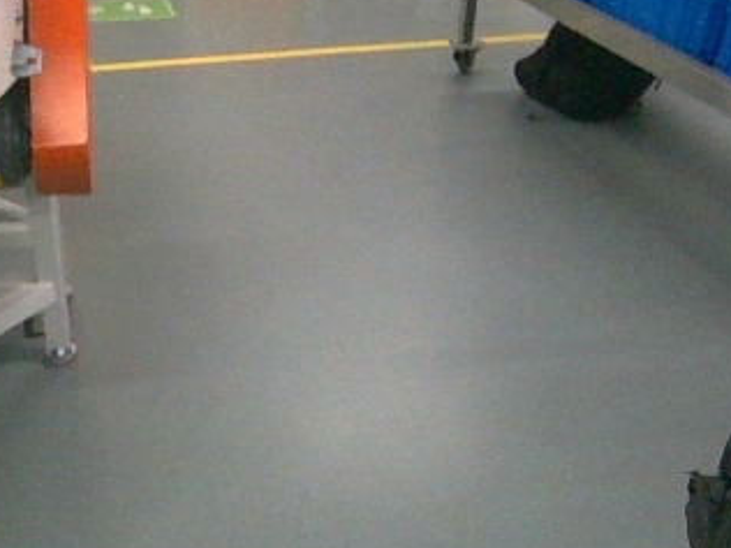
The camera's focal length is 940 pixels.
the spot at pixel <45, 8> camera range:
128.1 cm
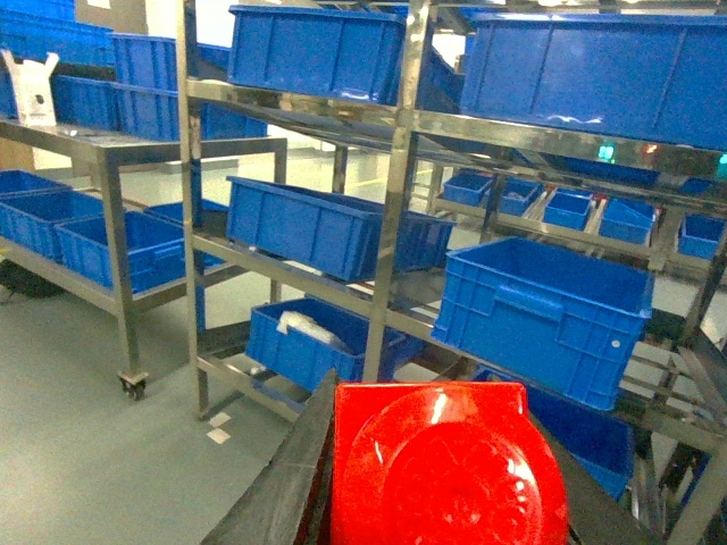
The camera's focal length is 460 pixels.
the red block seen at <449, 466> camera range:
6.5 cm
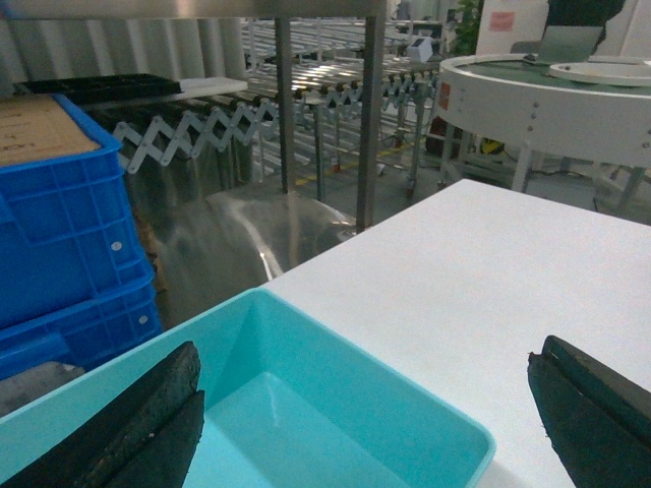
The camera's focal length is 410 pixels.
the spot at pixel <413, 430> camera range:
29.2 cm
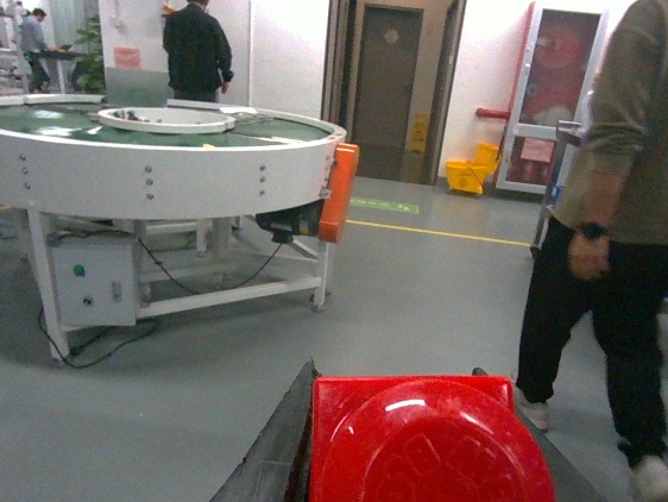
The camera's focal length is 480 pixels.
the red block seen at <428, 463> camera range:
6.1 cm
